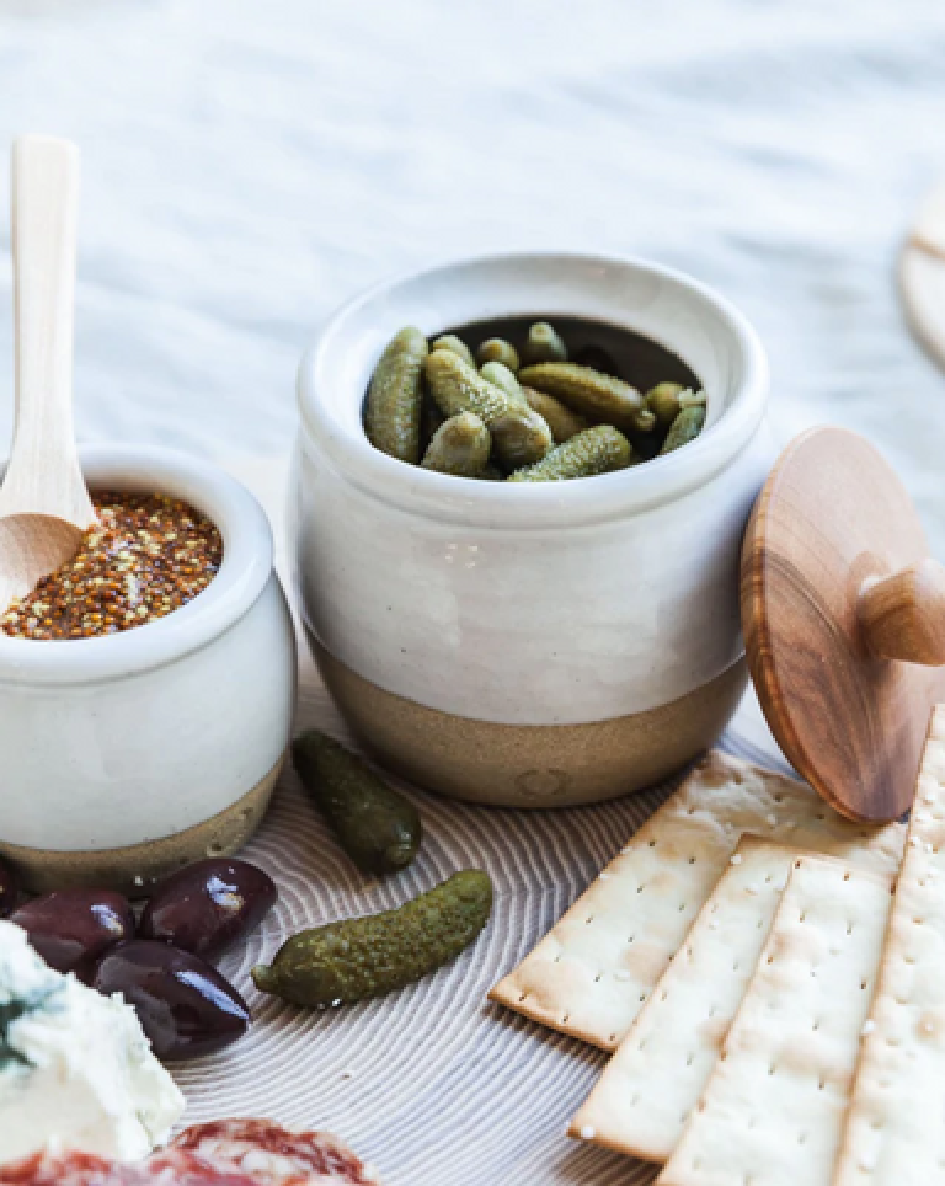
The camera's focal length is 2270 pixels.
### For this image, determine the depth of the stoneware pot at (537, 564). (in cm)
45.6

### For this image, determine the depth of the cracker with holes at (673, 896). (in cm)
47.3

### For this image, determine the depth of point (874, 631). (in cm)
47.9

